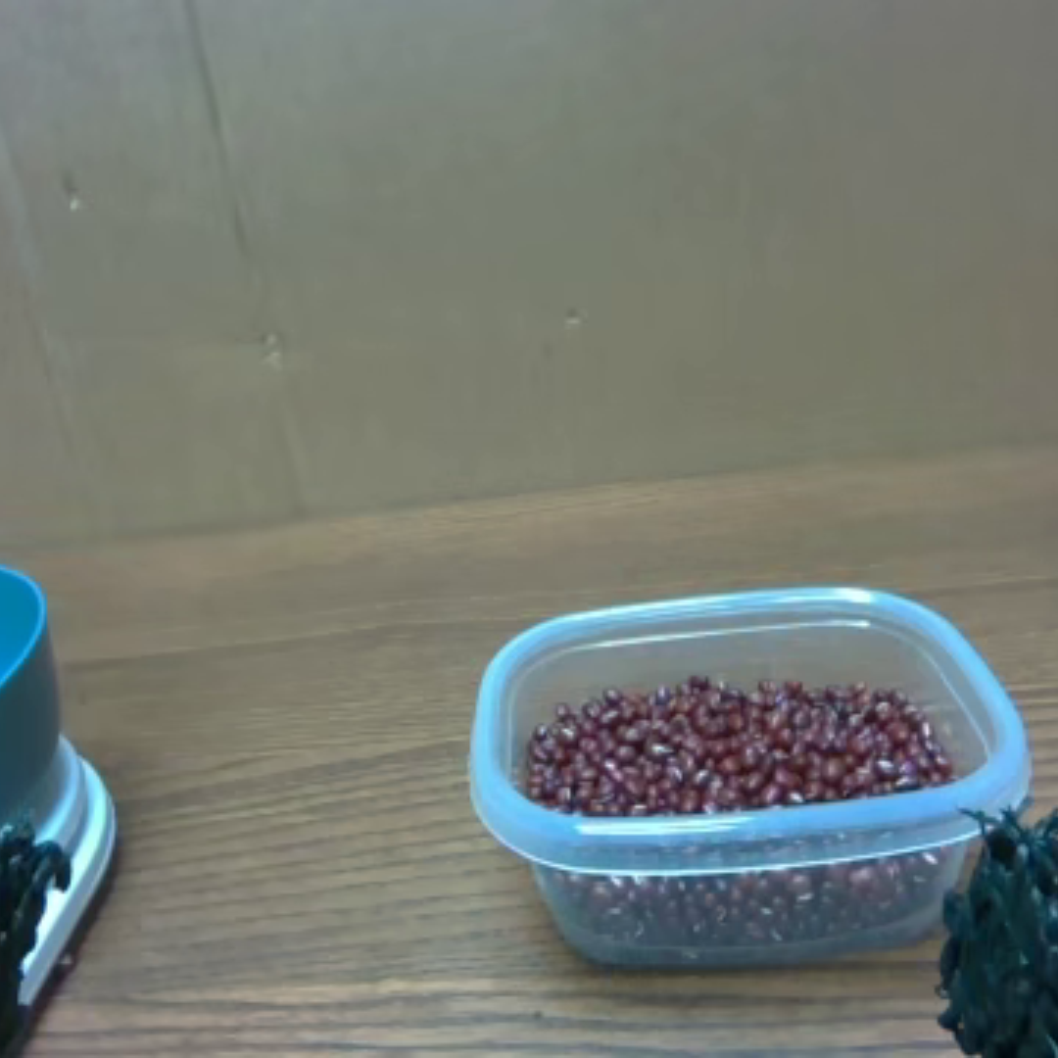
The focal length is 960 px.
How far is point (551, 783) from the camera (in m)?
0.31
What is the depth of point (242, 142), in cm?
54.9
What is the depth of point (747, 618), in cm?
33.7
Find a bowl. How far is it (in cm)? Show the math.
Location: (736, 886)
Endpoints: (475, 804), (1025, 754)
Apparent size = √((1025 - 475)² + (804 - 754)²) = 552 px
Real size ≈ 14.8 cm
Distance = focal length × real size / apparent size = 960 × 14.8 / 552 = 25.7 cm
